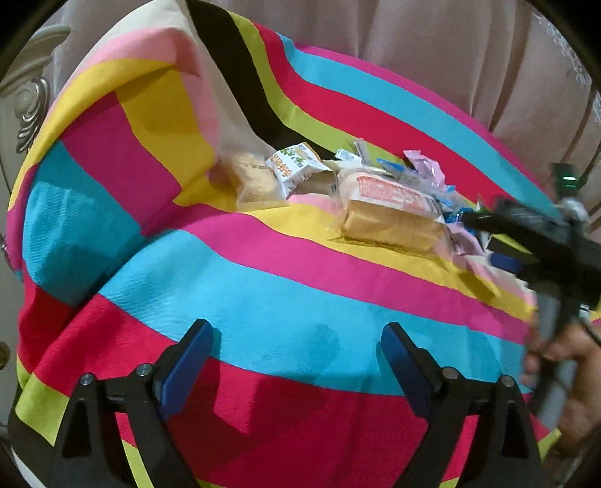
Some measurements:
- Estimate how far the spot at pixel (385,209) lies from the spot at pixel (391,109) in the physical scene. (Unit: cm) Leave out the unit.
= 23
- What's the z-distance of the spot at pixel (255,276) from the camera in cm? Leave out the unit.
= 15
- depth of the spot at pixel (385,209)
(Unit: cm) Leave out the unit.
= 17
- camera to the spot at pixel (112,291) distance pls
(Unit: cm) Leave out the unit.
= 10
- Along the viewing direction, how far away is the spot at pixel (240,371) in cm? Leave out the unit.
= 11
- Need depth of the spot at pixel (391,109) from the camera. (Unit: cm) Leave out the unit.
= 28
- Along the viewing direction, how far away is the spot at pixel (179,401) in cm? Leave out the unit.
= 7
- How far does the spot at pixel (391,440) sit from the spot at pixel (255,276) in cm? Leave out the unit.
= 13
